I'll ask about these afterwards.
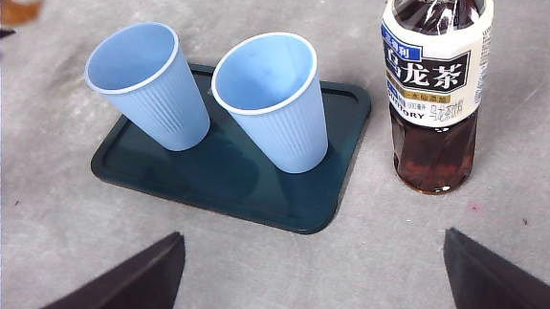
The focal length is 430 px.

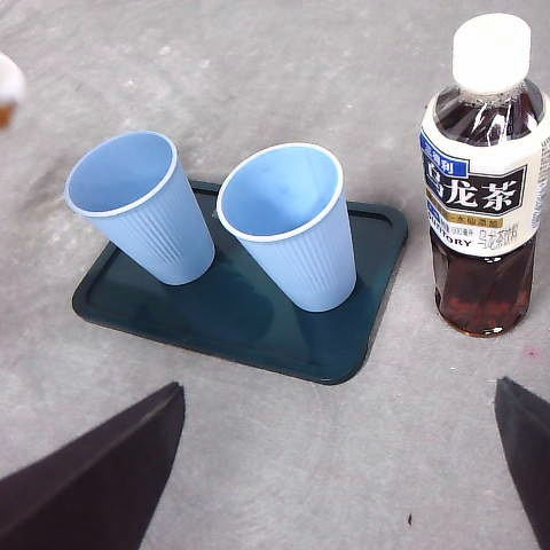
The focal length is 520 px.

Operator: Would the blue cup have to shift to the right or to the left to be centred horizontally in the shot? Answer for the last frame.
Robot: right
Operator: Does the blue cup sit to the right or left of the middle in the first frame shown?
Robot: left
